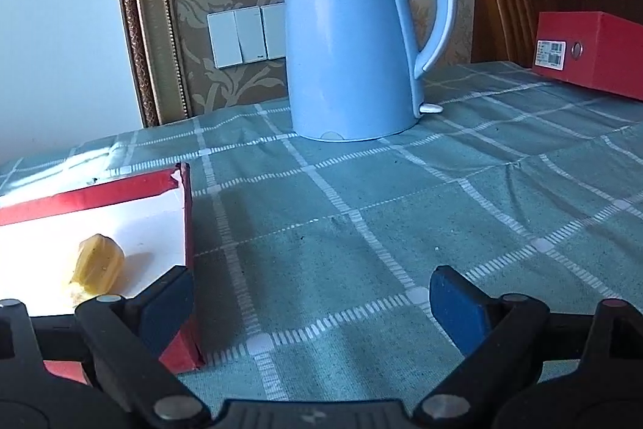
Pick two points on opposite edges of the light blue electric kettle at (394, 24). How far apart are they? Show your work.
Physical span ≈ 18.7 cm
Edges: (284, 38), (455, 17)
Apparent span = sqrt((455 - 284)^2 + (38 - 17)^2) = 172 px
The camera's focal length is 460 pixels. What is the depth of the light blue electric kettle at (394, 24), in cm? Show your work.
Depth = focal length * physical span / apparent span = 460 * 18.7 / 172 = 50.0 cm
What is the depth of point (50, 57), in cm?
66.6
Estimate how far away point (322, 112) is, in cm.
48.5
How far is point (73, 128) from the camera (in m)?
0.710
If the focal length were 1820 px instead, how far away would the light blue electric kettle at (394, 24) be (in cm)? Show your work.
Depth = focal length * physical span / apparent span = 1820 * 18.7 / 172 = 197.9 cm
